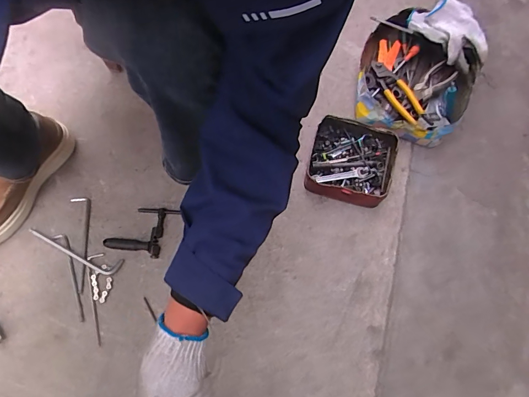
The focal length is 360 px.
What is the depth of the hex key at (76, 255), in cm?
66.4
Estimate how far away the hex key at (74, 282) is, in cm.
66.6
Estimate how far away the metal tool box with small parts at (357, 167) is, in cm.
73.5
